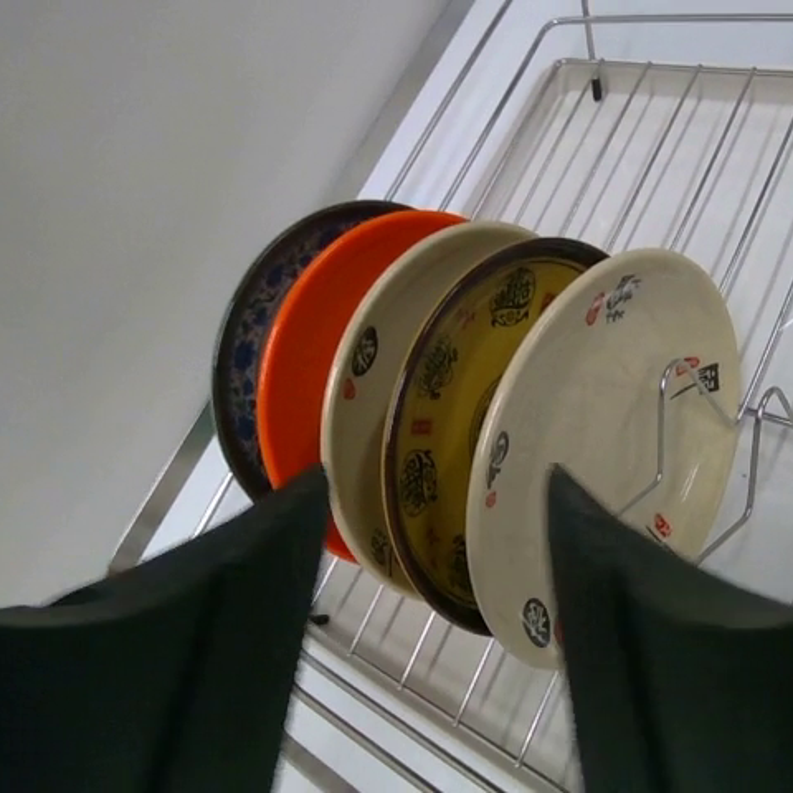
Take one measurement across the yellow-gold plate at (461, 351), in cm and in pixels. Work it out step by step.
Actual span ≈ 12.3 cm
Edges: (416, 589), (525, 242)
Apparent span = √((525 - 416)² + (589 - 242)²) = 364 px
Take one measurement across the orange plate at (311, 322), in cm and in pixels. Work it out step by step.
Actual span ≈ 10.4 cm
Edges: (261, 450), (403, 211)
Apparent span = √((403 - 261)² + (450 - 211)²) = 278 px
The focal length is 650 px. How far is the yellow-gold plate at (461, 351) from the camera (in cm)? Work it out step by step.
Distance = focal length × actual span / apparent span = 650 × 12.3 / 364 = 22.0 cm
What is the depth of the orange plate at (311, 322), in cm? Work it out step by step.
Distance = focal length × actual span / apparent span = 650 × 10.4 / 278 = 24.3 cm
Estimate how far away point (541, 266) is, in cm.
23.7
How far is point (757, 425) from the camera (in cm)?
29.1
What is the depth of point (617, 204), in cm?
38.0
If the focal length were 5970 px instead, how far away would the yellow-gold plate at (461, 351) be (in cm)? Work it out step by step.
Distance = focal length × actual span / apparent span = 5970 × 12.3 / 364 = 201.7 cm
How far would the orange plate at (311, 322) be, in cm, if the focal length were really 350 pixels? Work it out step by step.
Distance = focal length × actual span / apparent span = 350 × 10.4 / 278 = 13.1 cm
